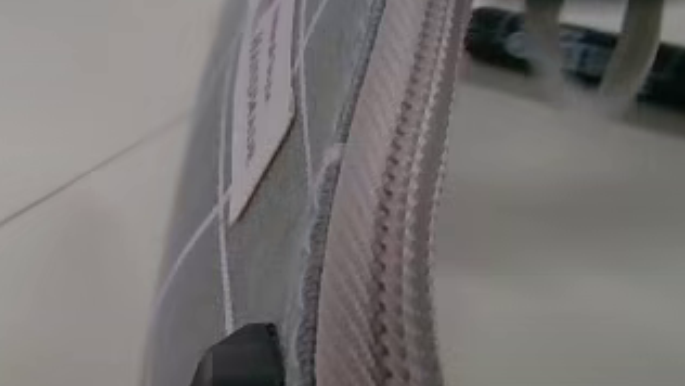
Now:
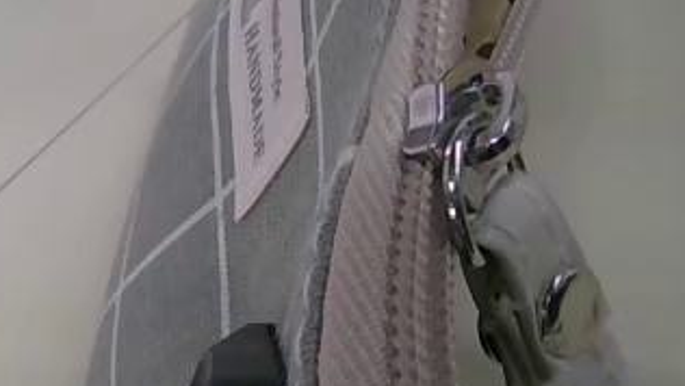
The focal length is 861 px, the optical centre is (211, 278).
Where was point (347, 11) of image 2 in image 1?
moved
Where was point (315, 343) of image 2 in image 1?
on the gripper
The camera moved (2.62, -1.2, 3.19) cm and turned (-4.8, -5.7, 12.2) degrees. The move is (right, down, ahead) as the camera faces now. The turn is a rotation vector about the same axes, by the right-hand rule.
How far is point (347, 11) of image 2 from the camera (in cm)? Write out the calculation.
In image 1: it moved, so can't triangulate
Estimated depth ≈ 11.1 cm
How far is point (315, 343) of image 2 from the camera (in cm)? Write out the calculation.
In image 1: it moves with the camera, so can't triangulate
Estimated depth ≈ 7.2 cm
